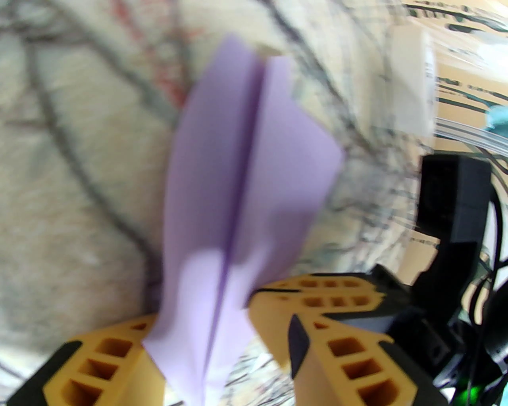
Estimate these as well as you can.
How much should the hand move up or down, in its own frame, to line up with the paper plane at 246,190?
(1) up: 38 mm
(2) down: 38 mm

(1)

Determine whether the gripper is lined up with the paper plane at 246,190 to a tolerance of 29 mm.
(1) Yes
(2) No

(2)

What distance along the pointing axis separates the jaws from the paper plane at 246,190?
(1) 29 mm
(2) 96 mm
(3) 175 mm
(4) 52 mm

(1)

